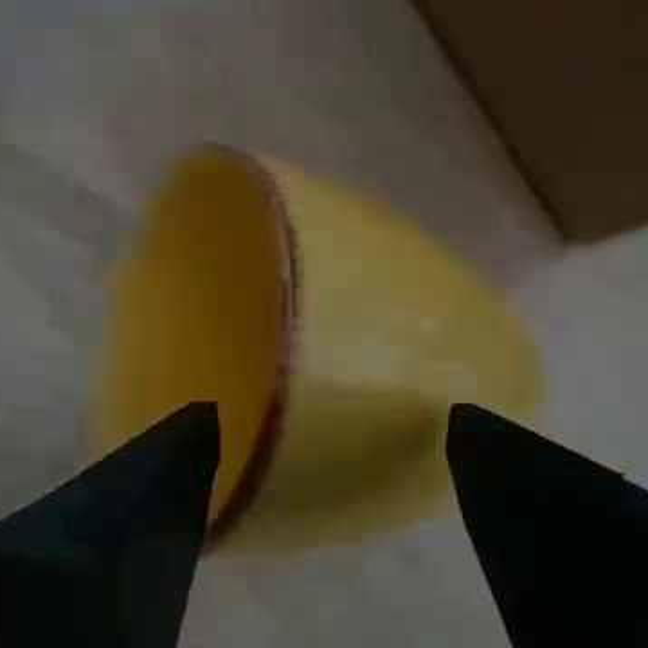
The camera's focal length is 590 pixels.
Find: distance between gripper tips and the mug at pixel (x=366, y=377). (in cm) 1.4 centimetres
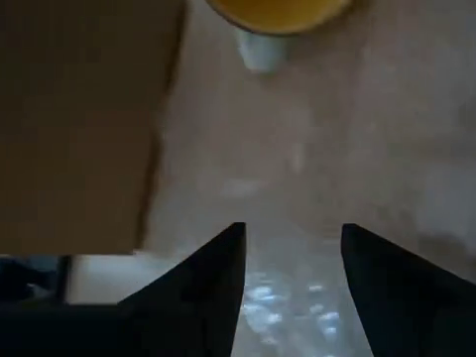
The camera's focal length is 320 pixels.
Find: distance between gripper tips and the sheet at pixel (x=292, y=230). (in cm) 3.9 centimetres
